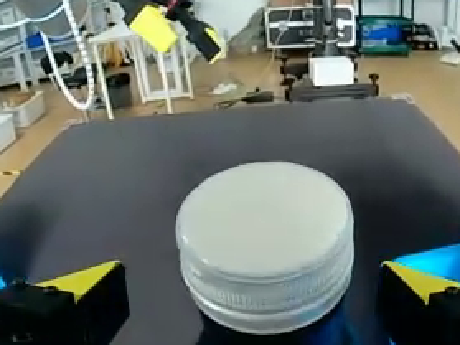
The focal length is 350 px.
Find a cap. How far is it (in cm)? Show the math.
Location: (266, 226)
Endpoints: (180, 252), (352, 244)
Apparent size = sqrt((352 - 180)**2 + (252 - 244)**2) = 172 px
Physical size ~ 3.6 cm
Distance = focal length * physical size / apparent size = 350 * 3.6 / 172 = 7.3 cm
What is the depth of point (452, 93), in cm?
269.1
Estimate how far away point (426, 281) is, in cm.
8.4
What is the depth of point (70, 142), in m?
0.557
